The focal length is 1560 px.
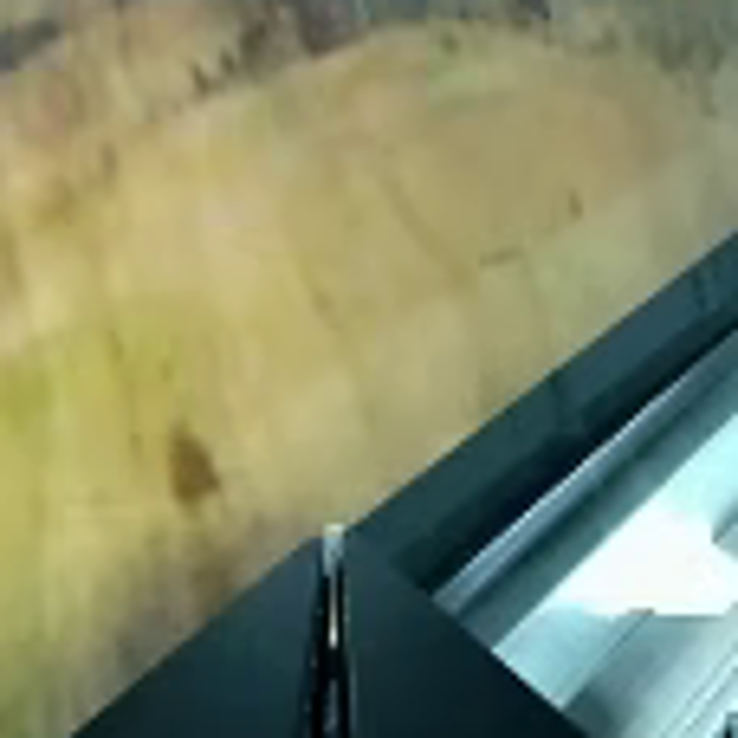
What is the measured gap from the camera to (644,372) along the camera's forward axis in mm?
691

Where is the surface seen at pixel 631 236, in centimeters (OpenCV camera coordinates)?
(11.5, -5.9, 68.8)

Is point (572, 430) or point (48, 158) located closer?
point (48, 158)

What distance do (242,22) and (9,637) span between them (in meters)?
0.21

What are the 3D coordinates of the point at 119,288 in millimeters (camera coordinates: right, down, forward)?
(-75, -24, 464)

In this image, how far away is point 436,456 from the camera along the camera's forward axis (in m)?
0.58

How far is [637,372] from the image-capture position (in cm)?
68.6

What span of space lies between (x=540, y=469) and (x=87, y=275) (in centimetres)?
23.9

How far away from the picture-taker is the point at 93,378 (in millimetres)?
456

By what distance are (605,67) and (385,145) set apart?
0.16 meters

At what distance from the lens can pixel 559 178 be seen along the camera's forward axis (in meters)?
0.65

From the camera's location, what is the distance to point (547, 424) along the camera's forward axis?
633 millimetres

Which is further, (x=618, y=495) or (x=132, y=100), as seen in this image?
(x=618, y=495)

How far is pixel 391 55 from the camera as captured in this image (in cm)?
56.6

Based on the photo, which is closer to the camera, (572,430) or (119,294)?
(119,294)

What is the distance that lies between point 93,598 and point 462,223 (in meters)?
0.22

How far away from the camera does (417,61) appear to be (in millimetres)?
579

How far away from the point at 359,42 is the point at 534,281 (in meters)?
0.13

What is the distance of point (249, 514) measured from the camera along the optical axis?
1.637 feet

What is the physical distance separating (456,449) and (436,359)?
0.04m

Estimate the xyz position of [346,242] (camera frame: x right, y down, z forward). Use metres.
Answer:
(-0.008, -0.044, 0.543)
